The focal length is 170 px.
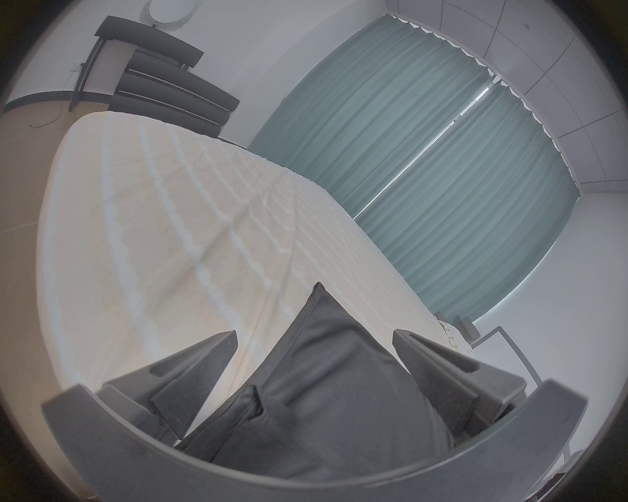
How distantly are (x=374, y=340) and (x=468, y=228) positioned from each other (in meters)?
1.62

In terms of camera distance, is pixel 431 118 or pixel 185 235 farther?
pixel 431 118

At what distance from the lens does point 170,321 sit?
110 millimetres

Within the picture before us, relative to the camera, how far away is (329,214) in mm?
802

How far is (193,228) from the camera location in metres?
0.19

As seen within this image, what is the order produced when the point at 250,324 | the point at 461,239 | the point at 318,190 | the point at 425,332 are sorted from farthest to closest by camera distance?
the point at 461,239 > the point at 318,190 > the point at 425,332 > the point at 250,324

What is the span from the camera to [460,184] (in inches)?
45.59

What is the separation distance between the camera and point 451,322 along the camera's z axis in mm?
1435

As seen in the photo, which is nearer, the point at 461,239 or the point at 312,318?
the point at 312,318

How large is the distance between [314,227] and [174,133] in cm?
44.9

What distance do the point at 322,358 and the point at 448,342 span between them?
1361 mm

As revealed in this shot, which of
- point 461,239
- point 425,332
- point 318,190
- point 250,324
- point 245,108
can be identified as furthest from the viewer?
point 245,108

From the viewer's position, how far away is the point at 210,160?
0.33 m

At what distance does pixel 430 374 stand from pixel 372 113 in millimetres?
2004

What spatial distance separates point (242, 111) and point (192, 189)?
201.2 cm

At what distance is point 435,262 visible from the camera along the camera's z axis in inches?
54.30

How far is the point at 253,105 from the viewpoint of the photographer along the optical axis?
4.847 ft

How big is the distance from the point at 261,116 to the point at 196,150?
6.562ft

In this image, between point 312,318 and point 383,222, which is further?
point 383,222

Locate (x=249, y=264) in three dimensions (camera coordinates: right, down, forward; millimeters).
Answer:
(-89, 18, 224)

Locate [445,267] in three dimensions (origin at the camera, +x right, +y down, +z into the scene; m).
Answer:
(1.245, 0.154, 1.350)

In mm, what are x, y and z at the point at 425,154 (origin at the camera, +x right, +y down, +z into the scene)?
(1017, -882, 1243)

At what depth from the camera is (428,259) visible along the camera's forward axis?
139.9 centimetres
